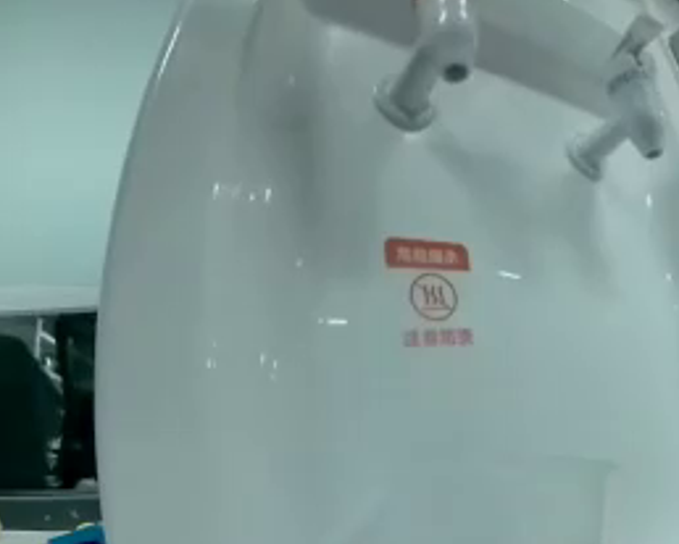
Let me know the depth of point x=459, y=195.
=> 17.1 centimeters.
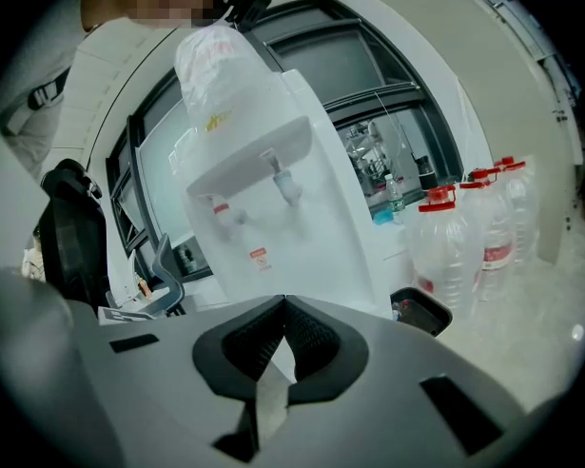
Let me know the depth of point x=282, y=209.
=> 24.0 centimeters.
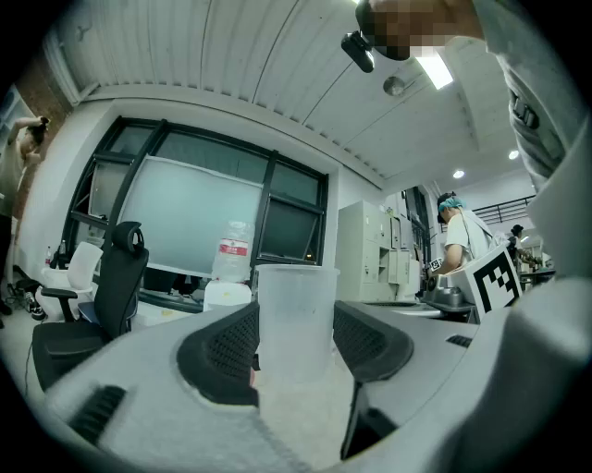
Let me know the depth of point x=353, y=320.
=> 6.9 centimeters.
